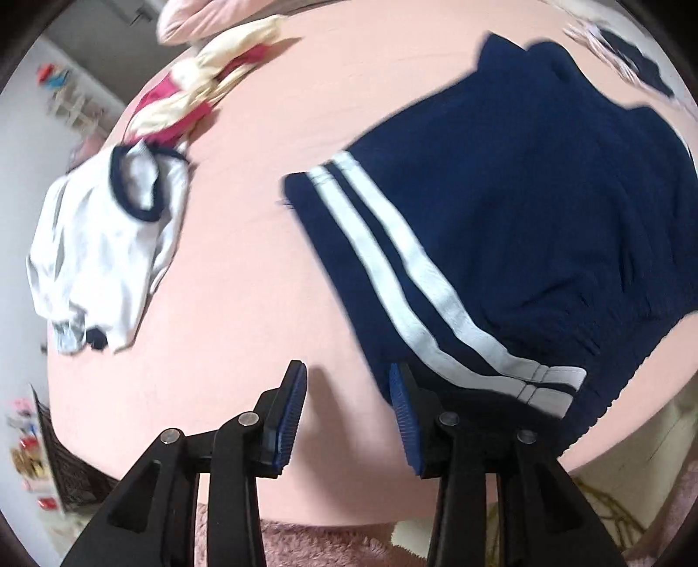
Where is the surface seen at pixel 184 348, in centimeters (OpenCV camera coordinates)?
(-13.1, 4.3, 18.8)

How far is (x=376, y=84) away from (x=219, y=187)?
7.56 inches

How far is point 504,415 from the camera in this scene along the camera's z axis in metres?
0.103

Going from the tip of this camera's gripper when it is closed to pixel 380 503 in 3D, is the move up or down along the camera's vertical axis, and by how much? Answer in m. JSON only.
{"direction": "down", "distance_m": 0.083}

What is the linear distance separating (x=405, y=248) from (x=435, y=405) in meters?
0.090

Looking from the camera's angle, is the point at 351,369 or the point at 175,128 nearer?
the point at 351,369

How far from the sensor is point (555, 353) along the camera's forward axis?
10.7 cm

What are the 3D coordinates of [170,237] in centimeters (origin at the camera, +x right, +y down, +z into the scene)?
(-15.2, -5.1, 19.5)

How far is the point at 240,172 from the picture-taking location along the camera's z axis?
0.226 m

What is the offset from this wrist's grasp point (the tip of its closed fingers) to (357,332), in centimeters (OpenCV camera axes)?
(0.6, -1.6, 1.0)

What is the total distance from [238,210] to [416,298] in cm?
16.6

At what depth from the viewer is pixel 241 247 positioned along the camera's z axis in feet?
0.645

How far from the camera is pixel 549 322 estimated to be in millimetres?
112

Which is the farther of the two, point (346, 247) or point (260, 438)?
point (346, 247)

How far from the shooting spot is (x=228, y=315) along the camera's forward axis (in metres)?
0.182

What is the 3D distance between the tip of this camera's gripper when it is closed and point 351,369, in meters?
0.019

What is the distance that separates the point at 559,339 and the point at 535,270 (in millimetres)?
40

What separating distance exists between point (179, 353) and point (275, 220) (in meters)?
0.135

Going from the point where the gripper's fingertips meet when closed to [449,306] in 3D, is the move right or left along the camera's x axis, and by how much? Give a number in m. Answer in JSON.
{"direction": "right", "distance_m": 0.053}

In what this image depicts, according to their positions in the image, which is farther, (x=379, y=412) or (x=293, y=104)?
(x=293, y=104)

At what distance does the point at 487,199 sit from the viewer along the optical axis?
138mm

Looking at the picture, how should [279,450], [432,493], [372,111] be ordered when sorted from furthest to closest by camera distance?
[372,111] > [432,493] > [279,450]

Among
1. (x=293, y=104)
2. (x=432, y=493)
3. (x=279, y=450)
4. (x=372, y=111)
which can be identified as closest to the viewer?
(x=279, y=450)

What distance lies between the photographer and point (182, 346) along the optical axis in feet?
0.621

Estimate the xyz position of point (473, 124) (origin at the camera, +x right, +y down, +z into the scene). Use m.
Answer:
(0.096, -0.128, 0.155)

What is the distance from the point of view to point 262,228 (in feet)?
0.640

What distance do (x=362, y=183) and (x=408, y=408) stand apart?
14.0 centimetres
